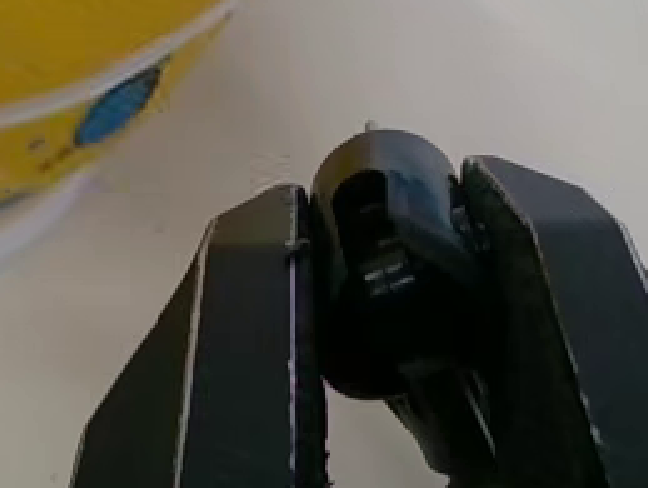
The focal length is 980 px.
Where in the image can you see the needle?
(366, 141)

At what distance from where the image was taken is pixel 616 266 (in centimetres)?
7.5

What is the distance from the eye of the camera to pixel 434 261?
0.084 metres

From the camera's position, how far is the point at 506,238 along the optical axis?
0.084m

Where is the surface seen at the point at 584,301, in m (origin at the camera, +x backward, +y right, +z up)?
(-0.072, 0.019, -0.004)

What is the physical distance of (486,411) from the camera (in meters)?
0.090

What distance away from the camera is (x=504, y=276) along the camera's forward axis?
83 millimetres

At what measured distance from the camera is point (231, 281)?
0.078 m

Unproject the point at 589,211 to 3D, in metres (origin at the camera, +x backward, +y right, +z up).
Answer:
(-0.082, 0.022, 0.003)

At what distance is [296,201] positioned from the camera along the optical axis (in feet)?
0.309

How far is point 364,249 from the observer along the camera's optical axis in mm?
87
